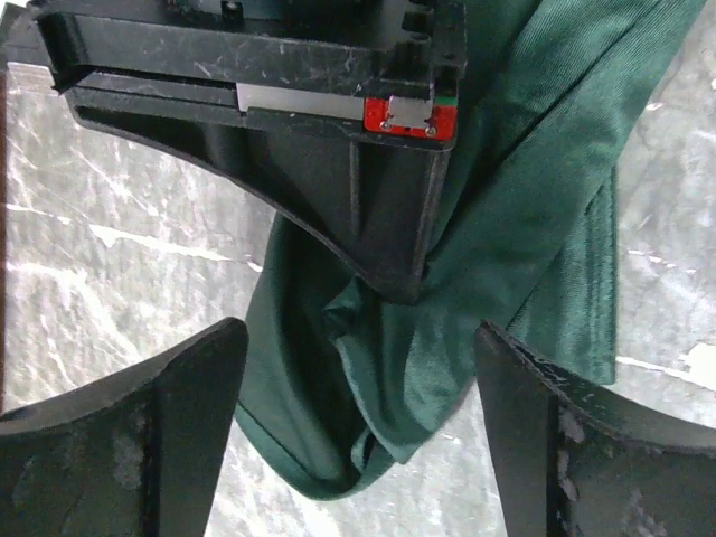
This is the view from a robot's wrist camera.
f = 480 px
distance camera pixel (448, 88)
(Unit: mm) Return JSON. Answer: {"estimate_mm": 105}
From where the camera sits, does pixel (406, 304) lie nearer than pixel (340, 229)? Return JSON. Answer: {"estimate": false}
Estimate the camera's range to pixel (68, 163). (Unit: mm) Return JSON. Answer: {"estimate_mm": 284}
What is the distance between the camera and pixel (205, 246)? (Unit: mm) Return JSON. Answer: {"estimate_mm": 243}
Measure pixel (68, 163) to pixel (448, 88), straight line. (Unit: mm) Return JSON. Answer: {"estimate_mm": 260}
